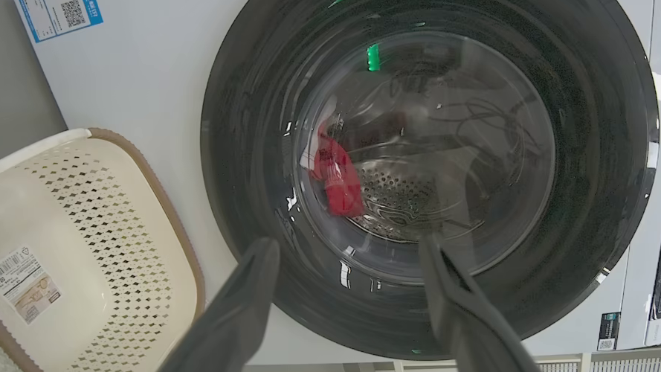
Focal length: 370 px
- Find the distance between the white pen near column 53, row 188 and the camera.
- No white pen in this image.
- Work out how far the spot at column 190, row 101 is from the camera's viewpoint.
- Approximately 16.6 inches.
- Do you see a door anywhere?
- Yes.
